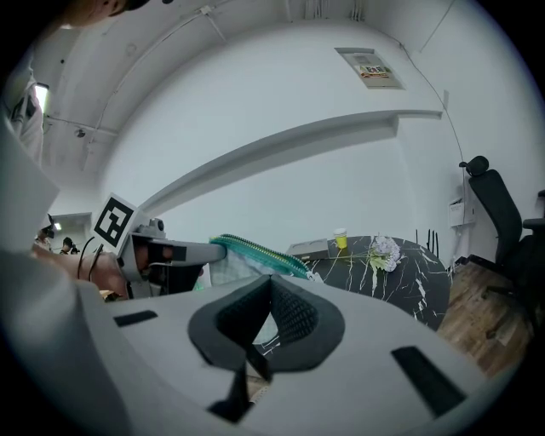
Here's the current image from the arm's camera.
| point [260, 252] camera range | 7in |
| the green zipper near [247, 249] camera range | 7in |
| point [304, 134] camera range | 31in |
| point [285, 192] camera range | 35in |
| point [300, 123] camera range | 27in |
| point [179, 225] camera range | 43in |
